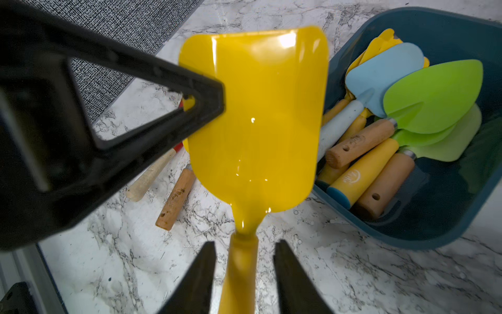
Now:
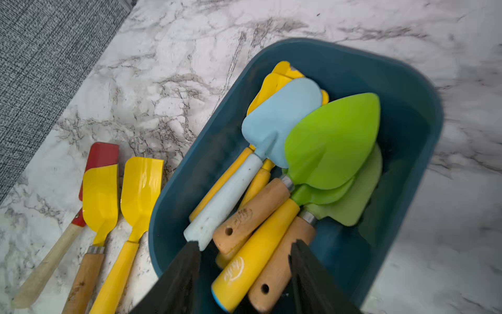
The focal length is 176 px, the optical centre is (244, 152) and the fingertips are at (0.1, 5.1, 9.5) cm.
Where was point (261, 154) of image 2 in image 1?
[363, 102]
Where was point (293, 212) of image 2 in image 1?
[395, 148]
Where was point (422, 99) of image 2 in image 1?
out of view
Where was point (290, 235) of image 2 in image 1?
[393, 163]
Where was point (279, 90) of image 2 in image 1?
[381, 52]
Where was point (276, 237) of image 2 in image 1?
[382, 163]
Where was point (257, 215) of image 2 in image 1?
[369, 141]
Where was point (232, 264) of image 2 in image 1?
[347, 174]
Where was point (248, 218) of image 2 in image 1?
[362, 142]
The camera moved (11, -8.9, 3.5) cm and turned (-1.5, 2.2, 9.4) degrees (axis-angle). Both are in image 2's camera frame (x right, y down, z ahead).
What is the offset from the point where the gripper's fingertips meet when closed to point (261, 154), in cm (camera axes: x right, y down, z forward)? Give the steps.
Match in image 1: (363, 102)
Lens distortion: small
With the camera's turn undone = (363, 102) rotated by (1.5, -2.2, -9.4) degrees = (345, 80)
Shift in x = 345 - 261 = 84 px
Pixels from centre = 345 - 244 = 101 px
Depth = (focal length * move right - pixels from centre * move ahead) / shift = (176 * 11 - 101 * 3.5) / 84 = (1936 - 353.5) / 84 = 1582.5 / 84 = 18.8 cm
Right of the camera = (x - centre x) * depth / focal length = (261 - 244) * 18.8 / 176 = 1.8 cm
Down from the camera = (y - centre y) * depth / focal length = (154 - 152) * 18.8 / 176 = 0.2 cm
Offset = (right, down, depth) - fingertips = (1.8, 0.2, 18.8) - (0.1, 5.1, 9.5) = (1.7, -4.9, 9.3) cm
Is that point where the fingertips would close? no
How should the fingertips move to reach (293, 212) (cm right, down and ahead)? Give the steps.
Match in image 1: (395, 148)
Lens distortion: small
With the camera's turn undone = (395, 148) rotated by (1.5, -2.2, -9.4) degrees = (381, 120)
Shift in y = 120 - 212 = -92 px
Pixels from centre = 120 - 152 = -32 px
Depth = (focal length * move down - pixels from centre * move ahead) / shift = (176 * (-8.9) - (-32) * 3.5) / (-92) = (-1566.4 - (-112)) / (-92) = -1454.4 / (-92) = 15.8 cm
Right of the camera ~ 4.5 cm
Down from the camera ~ 5.1 cm
Offset = (right, down, depth) - fingertips = (4.5, 5.1, 15.8) - (0.1, 5.1, 9.5) = (4.4, 0.0, 6.3) cm
Is that point where the fingertips would close? no
